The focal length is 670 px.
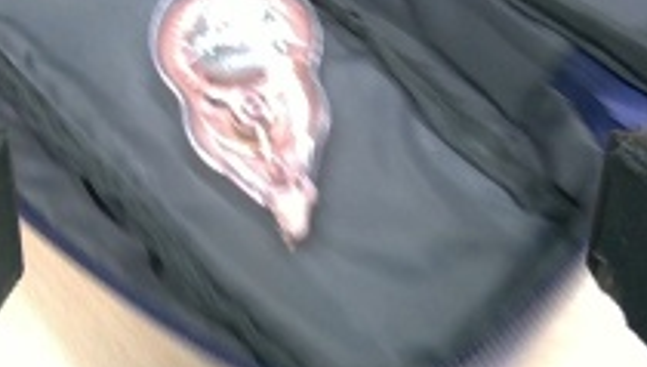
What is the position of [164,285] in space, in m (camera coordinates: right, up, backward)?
(-0.045, -0.028, -0.187)

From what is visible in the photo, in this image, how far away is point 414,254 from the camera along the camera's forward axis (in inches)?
7.88

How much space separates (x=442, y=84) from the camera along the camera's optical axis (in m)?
0.21

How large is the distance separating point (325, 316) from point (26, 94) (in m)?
0.11

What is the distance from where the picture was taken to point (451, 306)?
0.640 feet

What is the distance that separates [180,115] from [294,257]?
0.06 meters

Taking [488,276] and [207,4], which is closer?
[488,276]

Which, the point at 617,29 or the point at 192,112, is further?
the point at 192,112

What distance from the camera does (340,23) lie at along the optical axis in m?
0.23

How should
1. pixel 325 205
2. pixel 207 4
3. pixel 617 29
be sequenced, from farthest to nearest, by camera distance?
pixel 207 4 > pixel 325 205 > pixel 617 29

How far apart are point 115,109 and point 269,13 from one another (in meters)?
0.06

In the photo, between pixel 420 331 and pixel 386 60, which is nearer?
pixel 420 331

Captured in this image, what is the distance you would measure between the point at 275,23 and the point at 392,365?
0.380ft

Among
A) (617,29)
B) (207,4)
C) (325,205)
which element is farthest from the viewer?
(207,4)

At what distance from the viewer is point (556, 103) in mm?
192

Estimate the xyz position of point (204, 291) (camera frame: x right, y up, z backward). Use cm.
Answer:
(-3.3, -3.0, -18.7)

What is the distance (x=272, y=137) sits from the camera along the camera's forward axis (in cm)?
21.1

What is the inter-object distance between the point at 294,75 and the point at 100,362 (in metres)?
0.11

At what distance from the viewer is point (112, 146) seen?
0.20m

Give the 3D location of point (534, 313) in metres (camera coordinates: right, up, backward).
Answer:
(0.057, -0.035, -0.196)

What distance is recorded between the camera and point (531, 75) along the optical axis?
0.637 feet

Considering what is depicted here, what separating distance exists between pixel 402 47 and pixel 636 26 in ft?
0.22

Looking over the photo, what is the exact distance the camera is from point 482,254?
202mm
